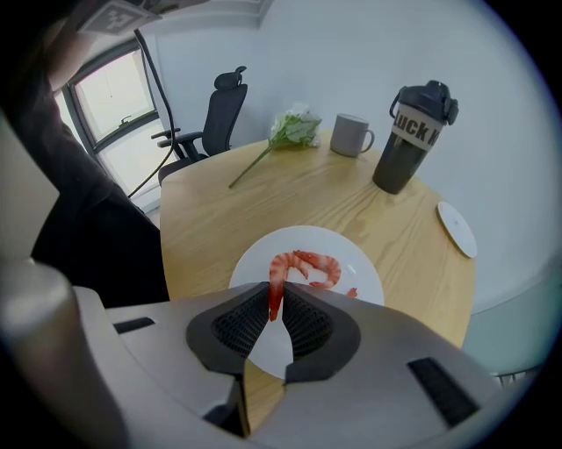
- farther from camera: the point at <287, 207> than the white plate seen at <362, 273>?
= Yep
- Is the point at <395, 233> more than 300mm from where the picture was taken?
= Nope
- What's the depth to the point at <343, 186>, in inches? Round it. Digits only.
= 9
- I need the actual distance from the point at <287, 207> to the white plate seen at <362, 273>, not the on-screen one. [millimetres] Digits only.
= 128
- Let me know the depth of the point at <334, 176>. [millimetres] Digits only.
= 244
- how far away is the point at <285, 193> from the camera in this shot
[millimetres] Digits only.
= 209
